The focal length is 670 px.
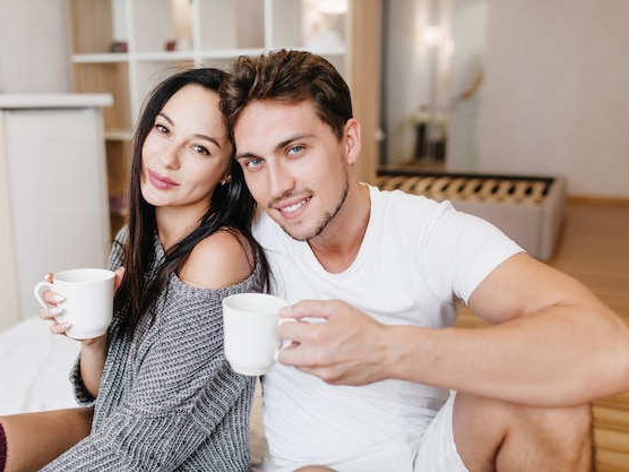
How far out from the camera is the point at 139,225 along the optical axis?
1.27 meters

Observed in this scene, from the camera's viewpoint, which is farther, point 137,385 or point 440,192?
point 440,192

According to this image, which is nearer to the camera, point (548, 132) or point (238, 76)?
point (238, 76)

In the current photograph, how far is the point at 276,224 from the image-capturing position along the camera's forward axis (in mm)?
1273

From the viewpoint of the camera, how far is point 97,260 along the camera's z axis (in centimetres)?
292

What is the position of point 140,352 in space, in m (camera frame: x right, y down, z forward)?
(-0.30, 0.20, 1.15)

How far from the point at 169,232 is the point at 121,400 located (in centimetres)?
33

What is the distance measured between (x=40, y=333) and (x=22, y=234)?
2.33 ft

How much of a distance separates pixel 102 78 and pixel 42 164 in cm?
104

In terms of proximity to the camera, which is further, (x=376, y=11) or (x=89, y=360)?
(x=376, y=11)

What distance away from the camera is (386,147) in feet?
27.5

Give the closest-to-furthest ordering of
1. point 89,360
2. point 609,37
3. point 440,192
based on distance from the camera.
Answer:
1. point 89,360
2. point 440,192
3. point 609,37

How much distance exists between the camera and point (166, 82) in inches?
47.5

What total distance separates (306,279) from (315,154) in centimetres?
23

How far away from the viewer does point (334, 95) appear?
1.16 metres

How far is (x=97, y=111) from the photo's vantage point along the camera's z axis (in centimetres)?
287

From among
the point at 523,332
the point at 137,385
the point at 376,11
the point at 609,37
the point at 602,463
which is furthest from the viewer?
the point at 609,37

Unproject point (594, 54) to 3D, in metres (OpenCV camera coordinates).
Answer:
(2.40, -1.55, 5.72)

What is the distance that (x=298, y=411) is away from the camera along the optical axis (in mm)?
1226

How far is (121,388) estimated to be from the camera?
4.05 feet

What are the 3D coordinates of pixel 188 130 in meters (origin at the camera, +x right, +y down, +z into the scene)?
(-0.22, -0.19, 1.19)

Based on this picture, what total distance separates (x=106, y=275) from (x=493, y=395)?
642 mm

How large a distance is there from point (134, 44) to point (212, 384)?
2.44 m
